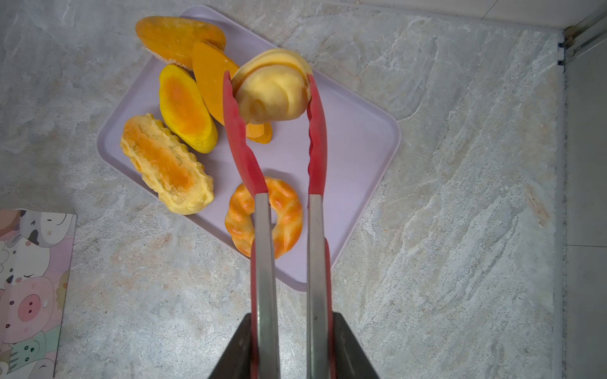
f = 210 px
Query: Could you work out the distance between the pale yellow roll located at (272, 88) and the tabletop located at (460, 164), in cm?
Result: 31.4cm
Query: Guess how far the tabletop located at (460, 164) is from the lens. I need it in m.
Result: 0.311m
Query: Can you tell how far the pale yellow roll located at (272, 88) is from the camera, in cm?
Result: 13.3cm
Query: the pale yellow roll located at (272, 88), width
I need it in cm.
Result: 4.9cm
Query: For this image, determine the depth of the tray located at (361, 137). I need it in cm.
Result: 31.3cm
